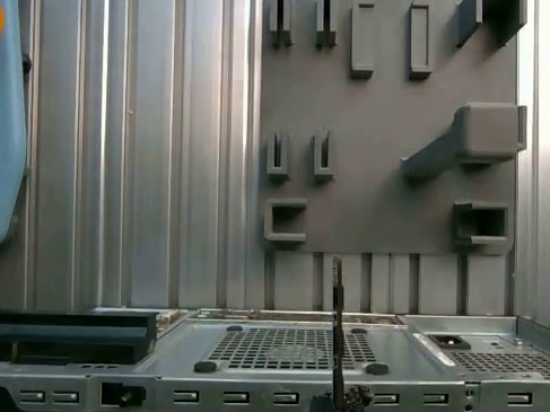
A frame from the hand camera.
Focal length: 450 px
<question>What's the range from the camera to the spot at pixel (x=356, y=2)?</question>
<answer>35.5 centimetres</answer>
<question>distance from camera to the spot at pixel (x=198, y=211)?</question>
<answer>37.2 centimetres</answer>
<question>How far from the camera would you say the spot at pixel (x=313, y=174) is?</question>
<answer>35.6 centimetres</answer>
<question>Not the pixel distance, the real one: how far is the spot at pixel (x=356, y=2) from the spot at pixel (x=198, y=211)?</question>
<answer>20.8 centimetres</answer>
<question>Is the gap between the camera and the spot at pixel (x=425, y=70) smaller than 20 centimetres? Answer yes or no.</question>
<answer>no</answer>
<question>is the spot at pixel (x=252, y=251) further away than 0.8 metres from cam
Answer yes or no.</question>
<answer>no</answer>
